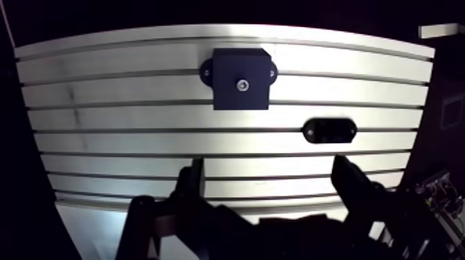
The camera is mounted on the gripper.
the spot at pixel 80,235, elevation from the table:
0.02 meters.
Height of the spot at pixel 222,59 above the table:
0.07 meters.
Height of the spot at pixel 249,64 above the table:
0.07 meters.
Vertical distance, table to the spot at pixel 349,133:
0.02 meters.
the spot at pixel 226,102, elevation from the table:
0.07 meters.
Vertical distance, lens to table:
0.40 meters.
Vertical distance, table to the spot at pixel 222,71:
0.07 meters.
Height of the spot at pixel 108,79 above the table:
0.00 meters.
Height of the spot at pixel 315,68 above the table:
0.00 meters.
